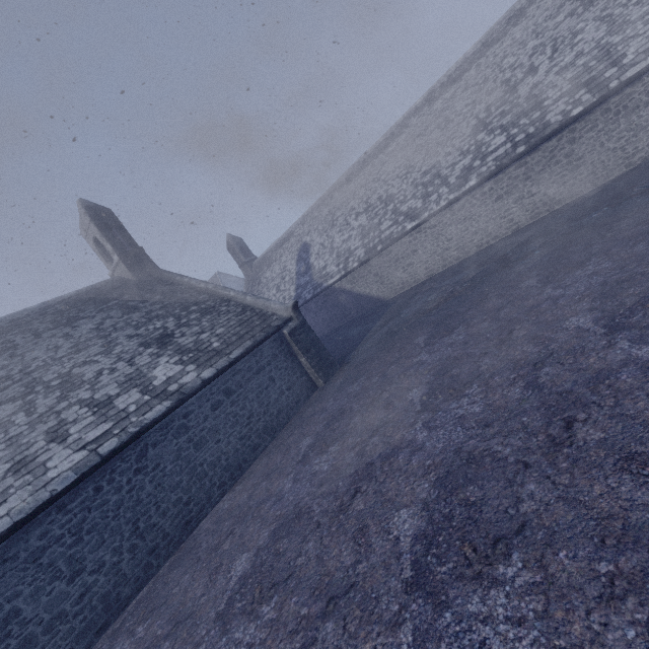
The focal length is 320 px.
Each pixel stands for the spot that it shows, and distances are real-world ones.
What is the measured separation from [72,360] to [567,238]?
15.9 m

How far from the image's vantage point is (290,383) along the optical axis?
1183 cm

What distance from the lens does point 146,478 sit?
7.97 metres

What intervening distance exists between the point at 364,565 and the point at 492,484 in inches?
75.0

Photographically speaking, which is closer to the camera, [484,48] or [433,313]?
[433,313]

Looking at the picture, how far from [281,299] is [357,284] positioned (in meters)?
8.17

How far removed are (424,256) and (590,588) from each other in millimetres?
16868

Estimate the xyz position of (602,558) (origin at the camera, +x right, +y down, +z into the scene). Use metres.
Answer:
(2.33, 1.95, 2.71)

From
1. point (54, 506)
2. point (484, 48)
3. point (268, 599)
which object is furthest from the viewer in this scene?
point (484, 48)

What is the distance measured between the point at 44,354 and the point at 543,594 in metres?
13.4

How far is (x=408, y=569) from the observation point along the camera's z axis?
12.1ft

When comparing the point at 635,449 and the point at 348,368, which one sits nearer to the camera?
the point at 635,449

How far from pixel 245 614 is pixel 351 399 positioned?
218 inches

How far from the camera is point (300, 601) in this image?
4.23 m

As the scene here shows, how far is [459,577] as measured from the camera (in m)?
3.28

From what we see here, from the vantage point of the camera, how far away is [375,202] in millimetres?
20766

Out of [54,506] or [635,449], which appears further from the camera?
[54,506]

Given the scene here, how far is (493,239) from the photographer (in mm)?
15914

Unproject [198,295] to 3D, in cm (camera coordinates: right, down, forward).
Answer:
(-548, -125, 1408)

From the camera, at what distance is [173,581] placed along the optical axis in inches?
262

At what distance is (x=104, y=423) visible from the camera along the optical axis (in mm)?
8242

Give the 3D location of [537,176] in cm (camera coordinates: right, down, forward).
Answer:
(917, -634, 1395)

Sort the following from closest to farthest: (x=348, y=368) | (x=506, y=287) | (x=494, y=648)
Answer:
(x=494, y=648) → (x=506, y=287) → (x=348, y=368)
